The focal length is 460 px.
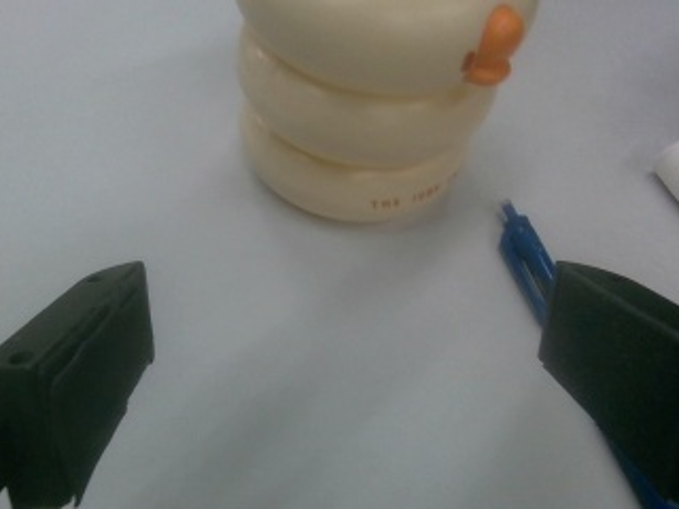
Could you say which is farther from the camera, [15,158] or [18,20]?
[18,20]

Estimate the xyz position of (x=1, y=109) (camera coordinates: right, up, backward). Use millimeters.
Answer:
(-166, 72, -211)

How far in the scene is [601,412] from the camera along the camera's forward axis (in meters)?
0.084

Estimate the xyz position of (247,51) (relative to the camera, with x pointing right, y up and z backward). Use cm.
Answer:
(-3.3, 7.3, -16.3)

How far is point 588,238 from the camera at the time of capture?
219mm

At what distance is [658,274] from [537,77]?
0.140m

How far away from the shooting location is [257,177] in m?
0.210

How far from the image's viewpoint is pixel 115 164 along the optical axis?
0.663 feet

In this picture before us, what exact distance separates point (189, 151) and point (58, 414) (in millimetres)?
173

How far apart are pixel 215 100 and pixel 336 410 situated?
6.59 inches

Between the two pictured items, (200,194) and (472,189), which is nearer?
(200,194)

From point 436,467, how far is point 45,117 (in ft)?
0.751

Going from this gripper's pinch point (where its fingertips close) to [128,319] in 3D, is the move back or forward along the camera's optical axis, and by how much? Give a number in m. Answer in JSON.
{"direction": "back", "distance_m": 0.034}

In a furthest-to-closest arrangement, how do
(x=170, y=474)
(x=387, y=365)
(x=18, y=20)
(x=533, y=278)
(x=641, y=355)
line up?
1. (x=18, y=20)
2. (x=533, y=278)
3. (x=387, y=365)
4. (x=170, y=474)
5. (x=641, y=355)

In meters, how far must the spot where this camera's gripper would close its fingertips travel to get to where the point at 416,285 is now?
0.083

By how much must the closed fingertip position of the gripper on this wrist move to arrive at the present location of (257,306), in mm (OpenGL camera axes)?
(-31, -12, -60)

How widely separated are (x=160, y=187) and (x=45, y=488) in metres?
0.157

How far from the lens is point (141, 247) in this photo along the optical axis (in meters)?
0.180

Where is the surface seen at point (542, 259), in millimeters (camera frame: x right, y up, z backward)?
(82, -2, -196)

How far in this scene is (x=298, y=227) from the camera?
0.197 meters

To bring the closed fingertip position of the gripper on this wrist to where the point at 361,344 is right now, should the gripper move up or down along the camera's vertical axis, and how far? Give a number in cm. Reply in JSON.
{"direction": "down", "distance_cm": 2.6}

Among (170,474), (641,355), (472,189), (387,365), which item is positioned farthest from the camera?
(472,189)

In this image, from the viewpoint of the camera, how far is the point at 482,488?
0.150 m

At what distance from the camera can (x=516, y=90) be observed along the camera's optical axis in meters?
0.278

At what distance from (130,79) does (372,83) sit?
16.1cm

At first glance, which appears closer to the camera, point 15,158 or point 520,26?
point 520,26

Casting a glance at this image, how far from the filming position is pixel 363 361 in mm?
168
